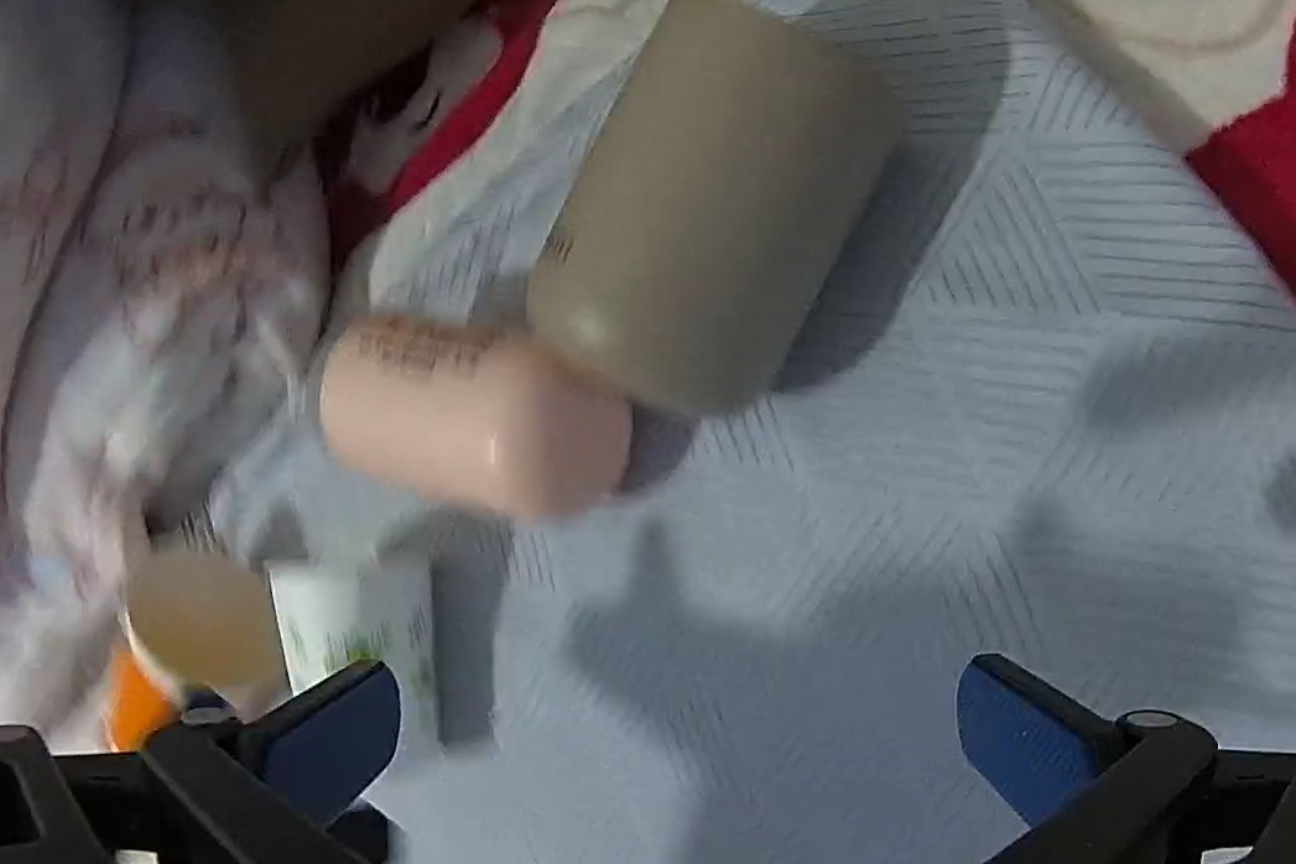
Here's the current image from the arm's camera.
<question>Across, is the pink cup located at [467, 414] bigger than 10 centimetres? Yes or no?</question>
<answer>No.</answer>
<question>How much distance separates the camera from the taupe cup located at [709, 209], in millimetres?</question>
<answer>223</answer>
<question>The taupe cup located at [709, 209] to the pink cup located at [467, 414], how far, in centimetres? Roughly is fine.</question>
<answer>10</answer>
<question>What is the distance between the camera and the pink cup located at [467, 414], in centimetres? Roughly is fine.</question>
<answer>27</answer>
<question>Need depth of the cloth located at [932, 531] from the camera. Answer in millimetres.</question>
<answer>248</answer>
